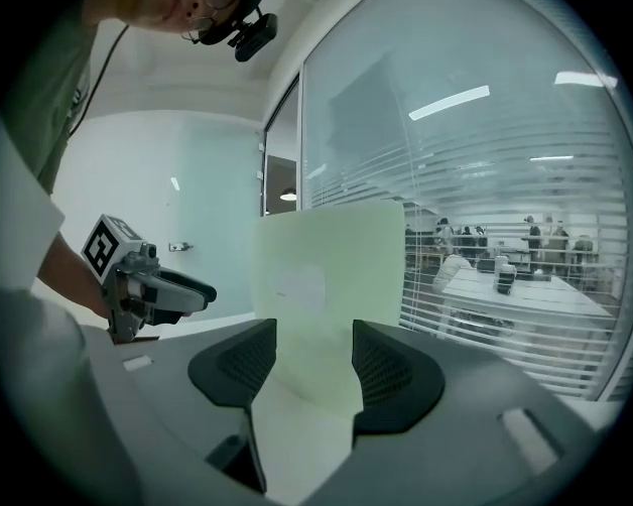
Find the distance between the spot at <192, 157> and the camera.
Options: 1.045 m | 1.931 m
1.045 m
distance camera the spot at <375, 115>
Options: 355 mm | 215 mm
355 mm
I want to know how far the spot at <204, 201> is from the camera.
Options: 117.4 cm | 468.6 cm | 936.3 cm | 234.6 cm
117.4 cm
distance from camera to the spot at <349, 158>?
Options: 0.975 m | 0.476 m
0.476 m
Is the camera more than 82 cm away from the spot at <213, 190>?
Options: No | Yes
Yes
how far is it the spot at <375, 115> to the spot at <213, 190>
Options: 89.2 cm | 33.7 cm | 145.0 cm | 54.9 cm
145.0 cm
